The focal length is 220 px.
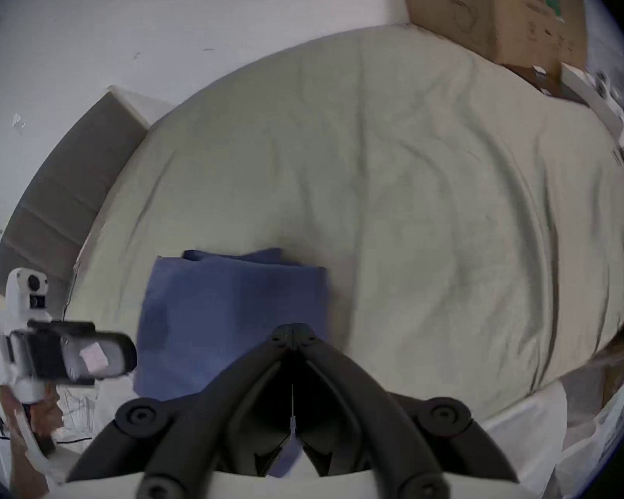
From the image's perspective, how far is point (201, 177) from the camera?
37.0 centimetres

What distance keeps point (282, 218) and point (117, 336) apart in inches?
8.68

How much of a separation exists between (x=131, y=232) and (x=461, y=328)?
0.60 m

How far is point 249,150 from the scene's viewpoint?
355 mm

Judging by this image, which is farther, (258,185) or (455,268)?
(258,185)

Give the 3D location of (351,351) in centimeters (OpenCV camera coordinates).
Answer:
(3.5, 8.8, 17.6)

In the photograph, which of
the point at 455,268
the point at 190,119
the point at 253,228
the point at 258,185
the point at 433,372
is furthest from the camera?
the point at 190,119

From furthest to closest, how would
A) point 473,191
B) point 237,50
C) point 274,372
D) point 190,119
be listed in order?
1. point 237,50
2. point 190,119
3. point 473,191
4. point 274,372

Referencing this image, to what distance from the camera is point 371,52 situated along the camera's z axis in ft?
1.41

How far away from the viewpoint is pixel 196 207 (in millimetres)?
333

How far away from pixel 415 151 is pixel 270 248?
218 mm

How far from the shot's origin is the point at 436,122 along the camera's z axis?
0.25 m

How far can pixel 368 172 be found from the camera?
0.823 feet

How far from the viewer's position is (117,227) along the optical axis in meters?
0.44

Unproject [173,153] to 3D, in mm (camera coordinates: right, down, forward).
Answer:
(-391, -274, 499)

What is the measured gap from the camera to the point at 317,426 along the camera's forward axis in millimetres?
71

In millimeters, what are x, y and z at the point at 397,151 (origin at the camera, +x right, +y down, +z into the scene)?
(113, -124, 251)

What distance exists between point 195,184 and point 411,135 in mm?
381

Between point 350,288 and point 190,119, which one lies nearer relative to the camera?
point 350,288

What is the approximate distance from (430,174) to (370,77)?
0.990 feet

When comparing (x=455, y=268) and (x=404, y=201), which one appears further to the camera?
(x=404, y=201)

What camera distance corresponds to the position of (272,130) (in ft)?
1.19

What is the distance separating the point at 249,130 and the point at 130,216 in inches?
15.06
